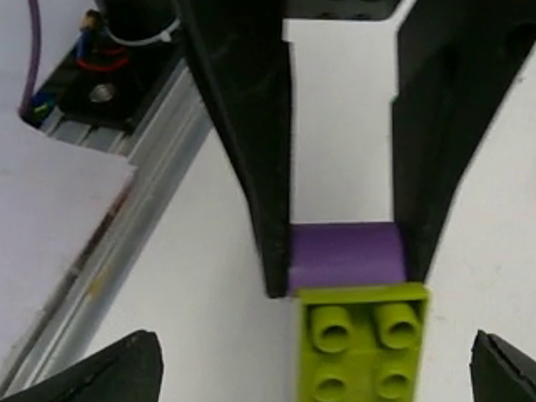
Q: How far past the fingertips, in the pointing direction, is the yellow-green lego near (363, 332)? Give it in centimeters. Round it. Format: JSON
A: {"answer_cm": 1}
Q: how far is the hand from the purple lego near (333, 254) at the finger tips
Give it in centimeters. Round it. Format: JSON
A: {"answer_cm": 3}
